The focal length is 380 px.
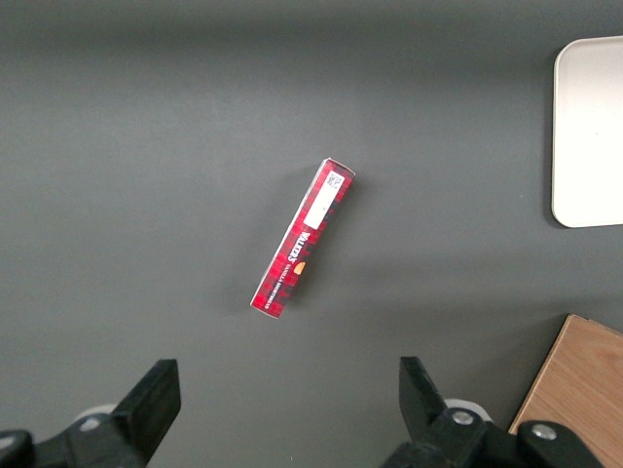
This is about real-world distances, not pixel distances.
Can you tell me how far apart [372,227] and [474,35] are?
29.7cm

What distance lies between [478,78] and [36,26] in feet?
1.99

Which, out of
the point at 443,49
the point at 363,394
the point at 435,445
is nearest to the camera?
the point at 435,445

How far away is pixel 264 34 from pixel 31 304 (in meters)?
0.52

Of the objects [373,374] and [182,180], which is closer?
[182,180]

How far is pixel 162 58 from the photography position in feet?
1.69

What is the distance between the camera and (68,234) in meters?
0.55

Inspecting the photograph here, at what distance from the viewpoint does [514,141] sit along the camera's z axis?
537 millimetres

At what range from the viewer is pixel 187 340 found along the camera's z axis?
58.1 cm

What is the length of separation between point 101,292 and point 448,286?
1.715 ft

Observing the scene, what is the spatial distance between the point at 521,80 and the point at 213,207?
469mm

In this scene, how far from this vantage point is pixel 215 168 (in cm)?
53.9

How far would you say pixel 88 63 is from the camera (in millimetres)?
516

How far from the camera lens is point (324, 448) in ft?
2.02

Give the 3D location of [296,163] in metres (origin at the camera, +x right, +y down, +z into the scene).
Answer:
(-0.025, -0.108, 0.538)

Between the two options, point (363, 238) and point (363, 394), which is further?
point (363, 394)

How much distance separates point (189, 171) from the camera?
53.9 cm

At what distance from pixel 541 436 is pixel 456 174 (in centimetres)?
49.6

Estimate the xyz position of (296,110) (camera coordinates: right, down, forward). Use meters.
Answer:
(-0.025, -0.179, 0.528)

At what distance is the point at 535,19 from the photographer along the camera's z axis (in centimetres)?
51.2

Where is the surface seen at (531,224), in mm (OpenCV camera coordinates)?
(322, -21, 556)

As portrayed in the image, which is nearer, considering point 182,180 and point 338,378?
point 182,180

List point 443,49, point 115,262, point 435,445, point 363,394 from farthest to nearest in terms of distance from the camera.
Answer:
point 363,394, point 115,262, point 443,49, point 435,445
